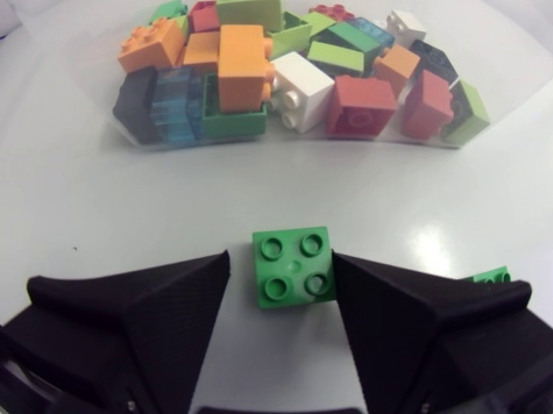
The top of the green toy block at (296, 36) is 0.080 m above the table.
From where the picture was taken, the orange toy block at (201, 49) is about 0.083 m away.
